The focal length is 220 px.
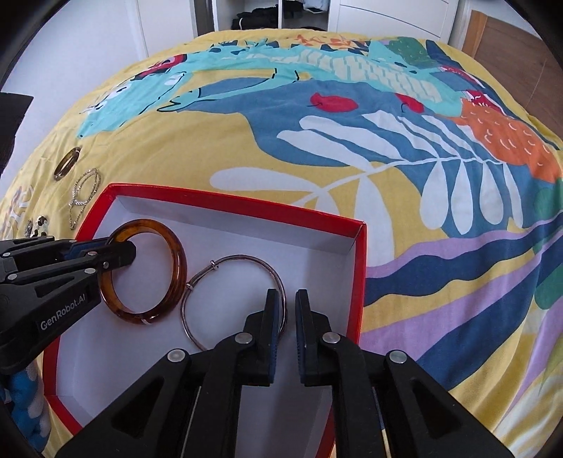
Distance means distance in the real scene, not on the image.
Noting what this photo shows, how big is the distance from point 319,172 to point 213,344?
153mm

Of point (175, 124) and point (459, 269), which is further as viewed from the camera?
point (175, 124)

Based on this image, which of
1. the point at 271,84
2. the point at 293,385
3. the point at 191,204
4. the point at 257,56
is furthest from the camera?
the point at 257,56

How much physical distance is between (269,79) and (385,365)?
14.70 inches

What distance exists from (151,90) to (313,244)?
0.471m

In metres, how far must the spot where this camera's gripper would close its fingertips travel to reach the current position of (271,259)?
0.029

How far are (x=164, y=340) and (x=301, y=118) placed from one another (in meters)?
0.246

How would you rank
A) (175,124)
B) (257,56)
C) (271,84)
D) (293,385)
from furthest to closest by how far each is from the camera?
1. (257,56)
2. (271,84)
3. (175,124)
4. (293,385)

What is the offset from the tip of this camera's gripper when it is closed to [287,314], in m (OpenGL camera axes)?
(-0.001, -0.008, 0.003)

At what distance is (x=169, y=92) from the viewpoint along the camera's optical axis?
11.23 inches

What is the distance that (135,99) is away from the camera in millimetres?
293

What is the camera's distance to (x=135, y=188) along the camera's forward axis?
0.132 metres

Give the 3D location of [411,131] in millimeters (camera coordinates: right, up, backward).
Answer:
(154, 134, -211)

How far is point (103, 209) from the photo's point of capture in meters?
0.133

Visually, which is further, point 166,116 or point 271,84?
point 271,84

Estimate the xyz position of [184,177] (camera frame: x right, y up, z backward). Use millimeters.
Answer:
(-92, 57, -176)

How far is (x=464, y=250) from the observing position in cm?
14.3

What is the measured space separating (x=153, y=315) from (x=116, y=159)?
0.722 feet

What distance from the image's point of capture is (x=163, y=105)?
0.248 metres

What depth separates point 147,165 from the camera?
0.188 metres

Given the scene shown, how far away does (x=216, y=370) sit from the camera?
2.17 inches

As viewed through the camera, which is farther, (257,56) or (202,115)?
(257,56)

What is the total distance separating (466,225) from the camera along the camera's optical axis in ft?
0.507

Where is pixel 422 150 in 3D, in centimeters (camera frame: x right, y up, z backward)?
(15.4, 10.2, -19.6)

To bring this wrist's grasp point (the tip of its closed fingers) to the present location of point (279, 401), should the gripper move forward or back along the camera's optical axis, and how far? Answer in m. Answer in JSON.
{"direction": "back", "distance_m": 0.029}

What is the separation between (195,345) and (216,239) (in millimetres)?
74

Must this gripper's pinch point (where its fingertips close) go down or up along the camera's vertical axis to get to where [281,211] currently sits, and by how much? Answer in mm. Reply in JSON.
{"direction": "up", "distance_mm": 53}
